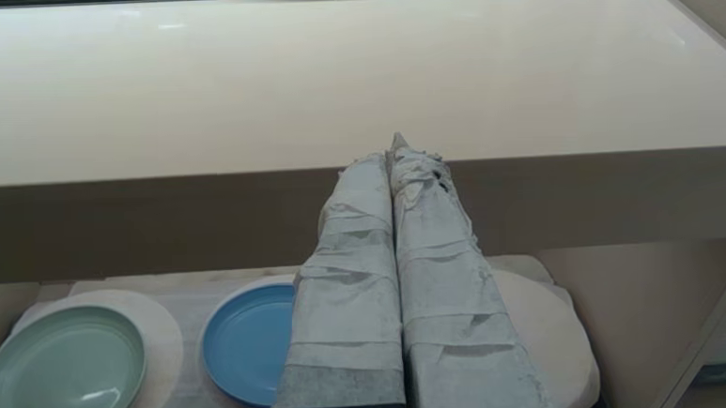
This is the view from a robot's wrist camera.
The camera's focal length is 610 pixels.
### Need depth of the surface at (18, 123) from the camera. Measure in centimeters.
41.4 cm

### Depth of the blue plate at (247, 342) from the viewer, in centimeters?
76.6 cm

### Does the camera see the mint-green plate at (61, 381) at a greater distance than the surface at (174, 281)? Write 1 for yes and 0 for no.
0

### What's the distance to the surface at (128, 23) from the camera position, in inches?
20.9 in

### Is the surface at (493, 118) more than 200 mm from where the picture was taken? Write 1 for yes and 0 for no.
1

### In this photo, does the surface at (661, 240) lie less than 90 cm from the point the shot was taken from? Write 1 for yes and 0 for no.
1

